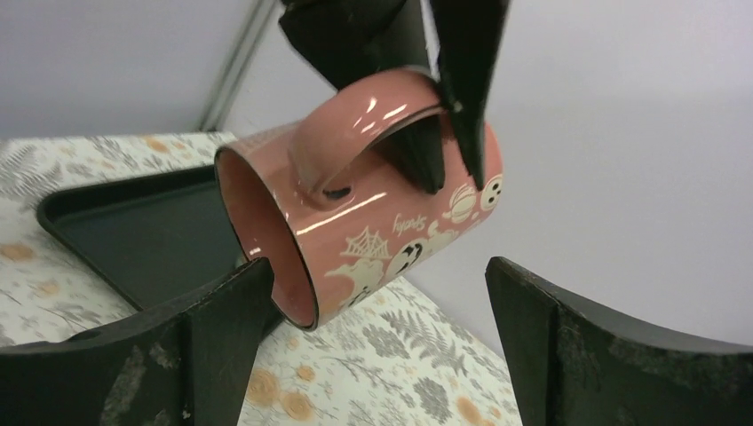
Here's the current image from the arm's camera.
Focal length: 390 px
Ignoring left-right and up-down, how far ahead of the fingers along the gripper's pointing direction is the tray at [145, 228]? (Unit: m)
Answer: 0.178 meters
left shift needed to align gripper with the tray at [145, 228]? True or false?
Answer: true
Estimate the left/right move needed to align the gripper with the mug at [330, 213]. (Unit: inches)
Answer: 0.6 inches left
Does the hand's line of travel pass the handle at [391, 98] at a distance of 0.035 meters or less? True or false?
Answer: false
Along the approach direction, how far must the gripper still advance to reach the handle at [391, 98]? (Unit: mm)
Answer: 14 millimeters
